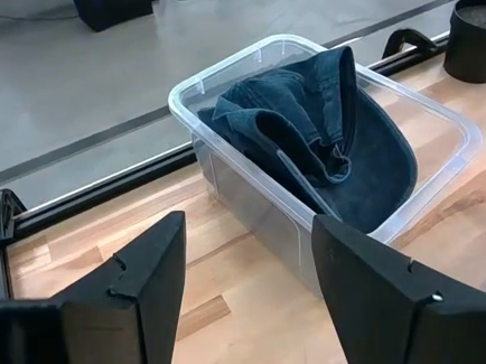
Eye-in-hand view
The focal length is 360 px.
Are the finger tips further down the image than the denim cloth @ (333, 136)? Yes.
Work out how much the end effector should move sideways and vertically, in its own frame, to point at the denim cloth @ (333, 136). Right 10.4 cm, then down 4.3 cm.
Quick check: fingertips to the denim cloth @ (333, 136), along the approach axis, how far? 26.2 cm.
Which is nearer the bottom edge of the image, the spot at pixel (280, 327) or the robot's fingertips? The spot at pixel (280, 327).
